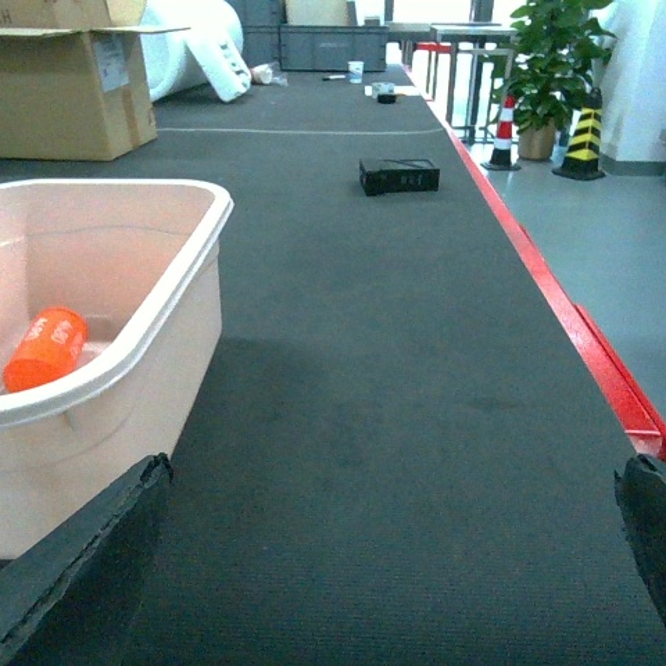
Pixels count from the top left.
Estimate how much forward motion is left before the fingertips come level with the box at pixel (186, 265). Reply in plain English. The forward distance from the fingertips along the gripper's axis to the box at pixel (186, 265) is 25.0 centimetres.
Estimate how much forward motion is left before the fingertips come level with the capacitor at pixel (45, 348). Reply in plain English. The forward distance from the fingertips along the gripper's axis to the capacitor at pixel (45, 348) is 31.2 centimetres.
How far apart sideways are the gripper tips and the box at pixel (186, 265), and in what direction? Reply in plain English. The lateral shift required before the jaws line up with the box at pixel (186, 265) is 11.0 centimetres to the left.
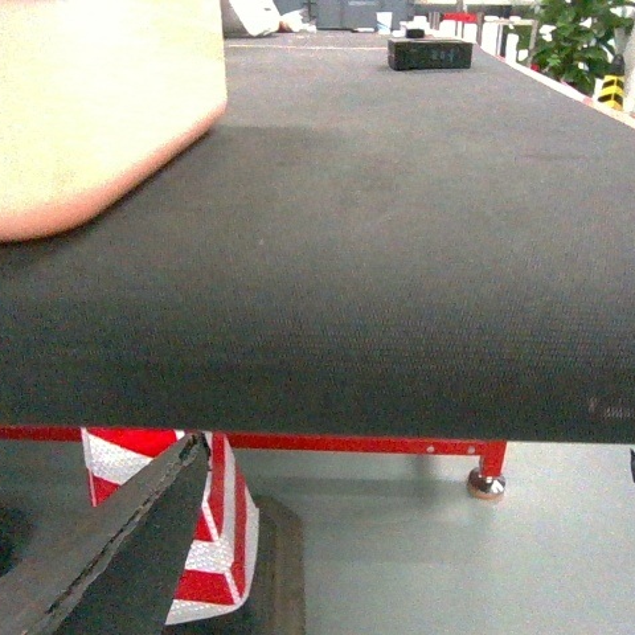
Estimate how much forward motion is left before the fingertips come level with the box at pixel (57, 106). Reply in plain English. The forward distance from the fingertips along the gripper's axis to the box at pixel (57, 106) is 15.5 centimetres.
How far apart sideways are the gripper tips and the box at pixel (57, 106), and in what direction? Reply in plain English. The lateral shift required before the jaws line up with the box at pixel (57, 106) is 14.0 centimetres to the left.
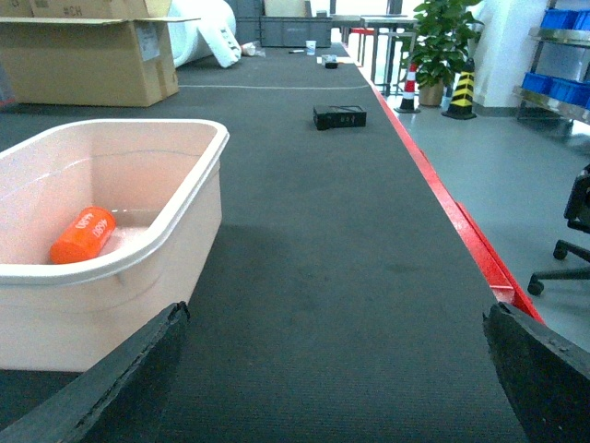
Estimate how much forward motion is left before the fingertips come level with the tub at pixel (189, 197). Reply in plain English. The forward distance from the fingertips along the gripper's axis to the tub at pixel (189, 197) is 22.1 centimetres.
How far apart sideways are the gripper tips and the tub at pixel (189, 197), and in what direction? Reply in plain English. The lateral shift required before the jaws line up with the tub at pixel (189, 197) is 11.2 centimetres to the left.
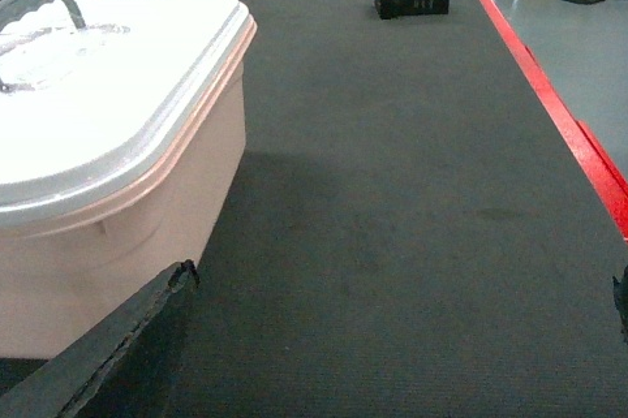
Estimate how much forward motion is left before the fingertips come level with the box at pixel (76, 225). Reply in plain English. The forward distance from the fingertips along the gripper's axis to the box at pixel (76, 225) is 11.1 centimetres.
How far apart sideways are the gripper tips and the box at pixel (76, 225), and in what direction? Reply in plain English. The lateral shift required before the jaws line up with the box at pixel (76, 225) is 13.8 centimetres to the left.
